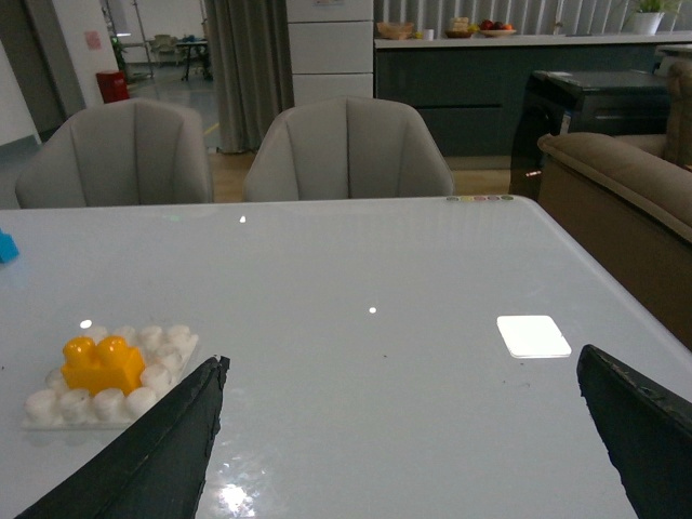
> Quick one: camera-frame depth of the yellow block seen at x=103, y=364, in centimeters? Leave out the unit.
39.1
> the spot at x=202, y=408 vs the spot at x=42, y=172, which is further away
spot at x=42, y=172
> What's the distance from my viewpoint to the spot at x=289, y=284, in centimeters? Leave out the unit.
61.9
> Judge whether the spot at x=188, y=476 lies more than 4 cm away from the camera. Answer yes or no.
yes
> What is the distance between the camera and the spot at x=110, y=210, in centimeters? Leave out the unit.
89.3
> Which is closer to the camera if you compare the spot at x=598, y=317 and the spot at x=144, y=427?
spot at x=144, y=427
